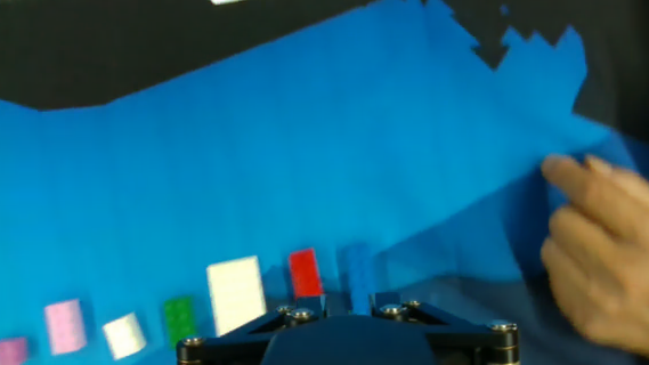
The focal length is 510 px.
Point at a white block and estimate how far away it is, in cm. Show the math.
Pixel: (235, 275)
Edge pixels: (212, 300), (262, 291)
Span in pixels = √((262 − 212)² + (300 − 291)²) = 51 px
Actual span ≈ 3.4 cm
Depth = focal length × actual span ÷ span in pixels = 510 × 3.4 ÷ 51 = 34.0 cm
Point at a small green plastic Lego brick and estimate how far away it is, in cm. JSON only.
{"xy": [179, 306], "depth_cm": 33.8}
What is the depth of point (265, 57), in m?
0.339
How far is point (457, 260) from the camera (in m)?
0.342
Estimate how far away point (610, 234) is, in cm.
29.9
